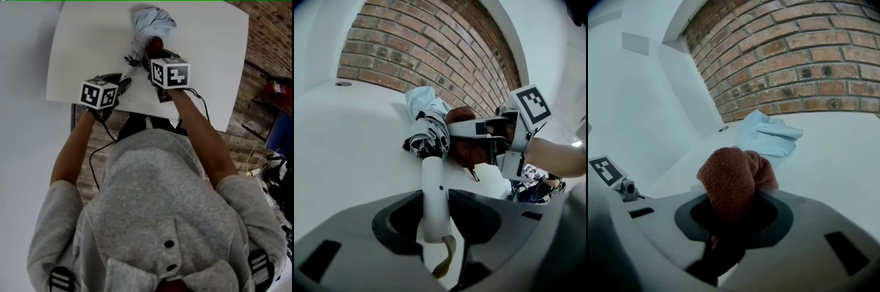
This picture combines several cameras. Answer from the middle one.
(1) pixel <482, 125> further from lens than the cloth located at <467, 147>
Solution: no
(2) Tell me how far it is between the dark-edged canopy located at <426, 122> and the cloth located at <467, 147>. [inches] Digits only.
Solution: 3.4
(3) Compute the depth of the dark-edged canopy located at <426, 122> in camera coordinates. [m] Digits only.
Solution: 0.143
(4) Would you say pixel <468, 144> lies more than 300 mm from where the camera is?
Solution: no
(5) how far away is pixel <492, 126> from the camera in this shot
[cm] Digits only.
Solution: 12.8
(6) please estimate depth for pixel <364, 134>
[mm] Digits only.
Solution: 131
